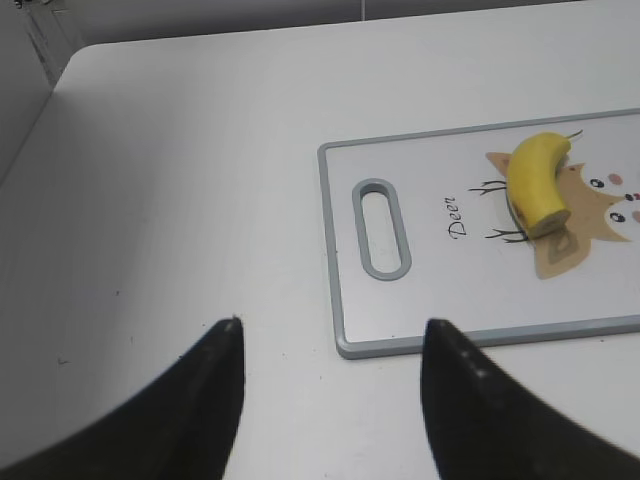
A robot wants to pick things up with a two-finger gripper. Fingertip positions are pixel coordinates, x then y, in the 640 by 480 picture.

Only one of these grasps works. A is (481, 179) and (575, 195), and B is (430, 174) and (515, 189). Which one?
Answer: A

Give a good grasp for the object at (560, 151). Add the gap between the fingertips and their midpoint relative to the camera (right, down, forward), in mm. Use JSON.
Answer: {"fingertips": [[490, 181], [564, 194]], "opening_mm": 58, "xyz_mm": [173, -29, 413]}

